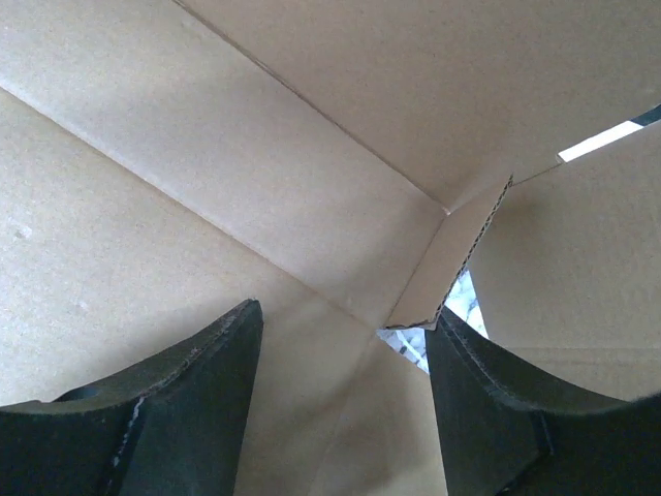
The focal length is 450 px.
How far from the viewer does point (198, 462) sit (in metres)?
0.092

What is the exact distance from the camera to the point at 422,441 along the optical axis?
0.570ft

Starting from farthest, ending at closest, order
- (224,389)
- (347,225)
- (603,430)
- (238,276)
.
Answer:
1. (347,225)
2. (238,276)
3. (224,389)
4. (603,430)

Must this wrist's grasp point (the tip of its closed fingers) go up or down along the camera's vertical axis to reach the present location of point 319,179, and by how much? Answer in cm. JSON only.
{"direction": "up", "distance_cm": 4.7}

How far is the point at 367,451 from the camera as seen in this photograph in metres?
0.164

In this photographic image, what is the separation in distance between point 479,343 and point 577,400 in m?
0.036

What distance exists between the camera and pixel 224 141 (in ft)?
0.517

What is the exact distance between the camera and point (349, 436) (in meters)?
0.162

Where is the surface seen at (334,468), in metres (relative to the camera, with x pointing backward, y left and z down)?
(-0.158, -0.001, 0.078)

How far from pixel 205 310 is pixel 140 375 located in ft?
0.181

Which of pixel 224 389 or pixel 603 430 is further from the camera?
pixel 224 389

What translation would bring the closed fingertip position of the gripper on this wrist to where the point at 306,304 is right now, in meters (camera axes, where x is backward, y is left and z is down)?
(-0.018, 0.012, 0.000)

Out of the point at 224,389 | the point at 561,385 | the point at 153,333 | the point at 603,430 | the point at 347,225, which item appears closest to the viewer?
the point at 603,430

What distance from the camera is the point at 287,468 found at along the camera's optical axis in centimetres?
15.2

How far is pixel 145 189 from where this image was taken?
0.468 ft

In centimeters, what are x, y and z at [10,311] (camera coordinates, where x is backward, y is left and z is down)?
(-12.4, 8.5, 1.7)

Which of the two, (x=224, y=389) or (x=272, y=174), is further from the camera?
(x=272, y=174)

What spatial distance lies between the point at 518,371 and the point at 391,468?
0.339ft

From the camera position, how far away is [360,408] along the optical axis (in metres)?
0.166

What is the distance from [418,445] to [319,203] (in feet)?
0.338

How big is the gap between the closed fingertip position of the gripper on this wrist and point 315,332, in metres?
0.022

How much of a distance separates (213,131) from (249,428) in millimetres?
100

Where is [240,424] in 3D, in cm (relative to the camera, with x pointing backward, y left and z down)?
(-12.2, 2.4, 4.8)

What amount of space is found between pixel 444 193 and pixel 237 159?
3.37 inches

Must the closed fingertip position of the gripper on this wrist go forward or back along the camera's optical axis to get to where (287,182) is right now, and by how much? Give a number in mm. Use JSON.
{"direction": "forward", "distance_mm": 20}

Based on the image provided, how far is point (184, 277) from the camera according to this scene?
5.58 inches

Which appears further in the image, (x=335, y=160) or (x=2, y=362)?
(x=335, y=160)
